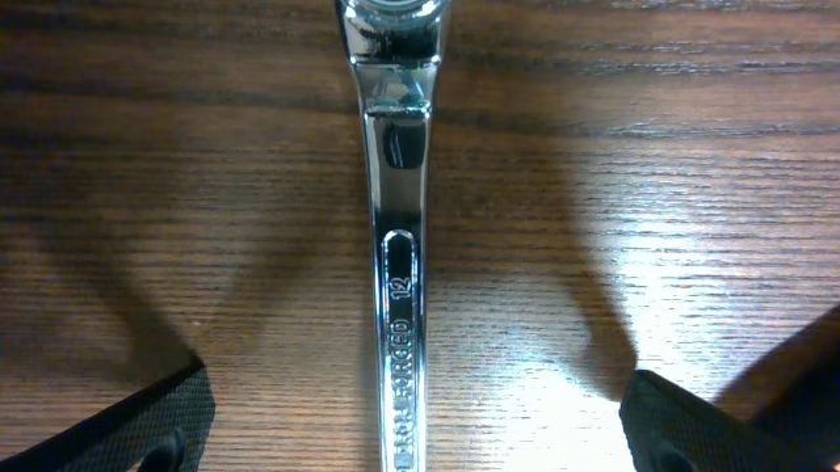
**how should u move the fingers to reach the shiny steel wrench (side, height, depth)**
0.4 cm left, 7.3 cm up and 0.1 cm forward.

